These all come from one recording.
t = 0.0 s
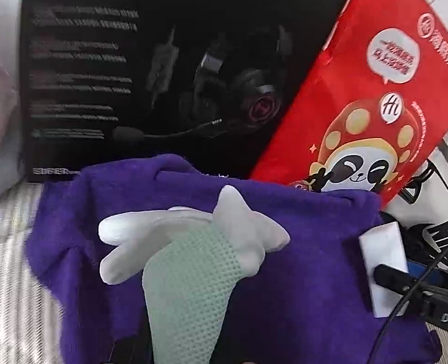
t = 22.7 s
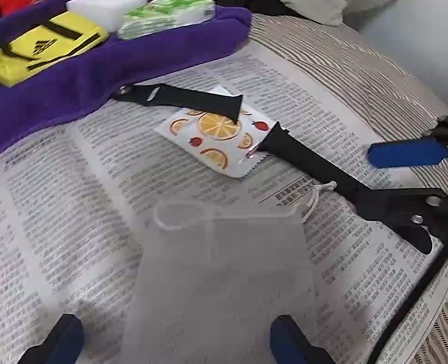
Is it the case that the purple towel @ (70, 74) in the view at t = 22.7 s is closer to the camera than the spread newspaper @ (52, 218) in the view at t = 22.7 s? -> no
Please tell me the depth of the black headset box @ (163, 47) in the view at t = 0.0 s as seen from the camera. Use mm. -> ~169 mm
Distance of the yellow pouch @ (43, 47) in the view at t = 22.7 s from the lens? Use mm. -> ~195 mm
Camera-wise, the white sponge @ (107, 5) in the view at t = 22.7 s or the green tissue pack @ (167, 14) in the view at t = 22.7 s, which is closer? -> the green tissue pack
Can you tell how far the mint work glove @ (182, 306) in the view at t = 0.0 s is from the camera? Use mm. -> ~81 mm
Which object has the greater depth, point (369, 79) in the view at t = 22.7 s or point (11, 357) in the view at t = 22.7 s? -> point (369, 79) in the view at t = 22.7 s
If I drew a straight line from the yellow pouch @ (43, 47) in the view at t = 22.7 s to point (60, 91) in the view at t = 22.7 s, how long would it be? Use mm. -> ~93 mm
